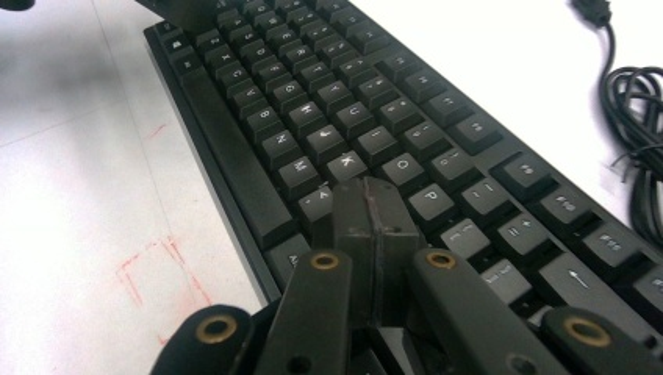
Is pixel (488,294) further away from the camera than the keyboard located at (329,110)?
no
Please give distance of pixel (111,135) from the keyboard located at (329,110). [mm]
129
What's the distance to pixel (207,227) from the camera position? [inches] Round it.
6
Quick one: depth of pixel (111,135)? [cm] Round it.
20
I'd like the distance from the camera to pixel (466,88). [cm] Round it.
20
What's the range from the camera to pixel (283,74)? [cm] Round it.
18
